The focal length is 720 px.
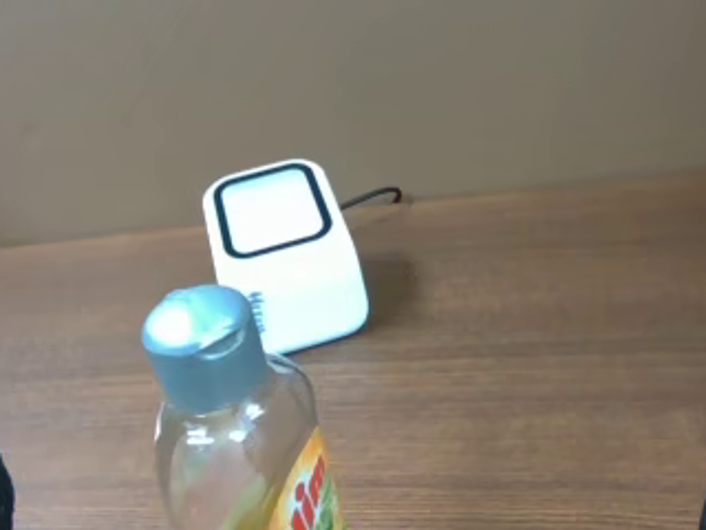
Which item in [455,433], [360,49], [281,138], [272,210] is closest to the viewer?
[455,433]

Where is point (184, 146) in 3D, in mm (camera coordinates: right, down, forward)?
(-153, -108, 646)

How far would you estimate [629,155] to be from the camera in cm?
58.1

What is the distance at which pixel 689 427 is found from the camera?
0.346 m

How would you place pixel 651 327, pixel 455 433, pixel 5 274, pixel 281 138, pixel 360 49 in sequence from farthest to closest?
pixel 5 274
pixel 281 138
pixel 360 49
pixel 651 327
pixel 455 433

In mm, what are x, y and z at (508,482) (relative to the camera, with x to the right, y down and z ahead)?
(73, 101, 339)

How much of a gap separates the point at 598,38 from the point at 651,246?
165 millimetres

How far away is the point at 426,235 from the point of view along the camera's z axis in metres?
0.576

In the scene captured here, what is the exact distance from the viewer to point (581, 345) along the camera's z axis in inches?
16.39

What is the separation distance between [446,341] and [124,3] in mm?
386

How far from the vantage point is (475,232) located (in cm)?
56.3

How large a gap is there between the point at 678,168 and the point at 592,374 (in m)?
0.269

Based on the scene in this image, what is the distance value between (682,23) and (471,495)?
0.387 metres

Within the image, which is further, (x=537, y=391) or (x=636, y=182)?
(x=636, y=182)

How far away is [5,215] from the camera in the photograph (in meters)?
0.725

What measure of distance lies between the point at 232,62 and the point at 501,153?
0.239 metres

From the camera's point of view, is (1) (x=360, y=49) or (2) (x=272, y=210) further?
(1) (x=360, y=49)

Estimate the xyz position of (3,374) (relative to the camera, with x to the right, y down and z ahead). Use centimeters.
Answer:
(-25.3, 7.9, 52.2)

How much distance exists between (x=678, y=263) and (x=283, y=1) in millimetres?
352

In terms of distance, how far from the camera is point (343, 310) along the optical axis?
0.465 m

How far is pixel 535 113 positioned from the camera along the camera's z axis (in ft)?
1.883

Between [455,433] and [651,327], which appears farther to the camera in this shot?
[651,327]

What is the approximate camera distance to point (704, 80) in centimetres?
53.7
